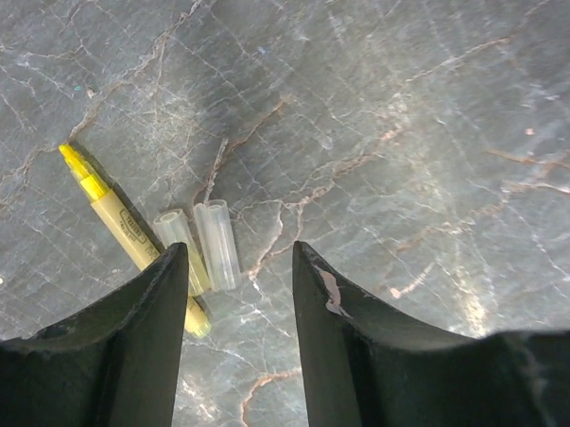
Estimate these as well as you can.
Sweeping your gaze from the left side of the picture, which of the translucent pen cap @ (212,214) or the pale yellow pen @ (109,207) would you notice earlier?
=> the pale yellow pen
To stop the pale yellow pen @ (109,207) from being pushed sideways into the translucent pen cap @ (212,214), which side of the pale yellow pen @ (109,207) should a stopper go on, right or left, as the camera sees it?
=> right
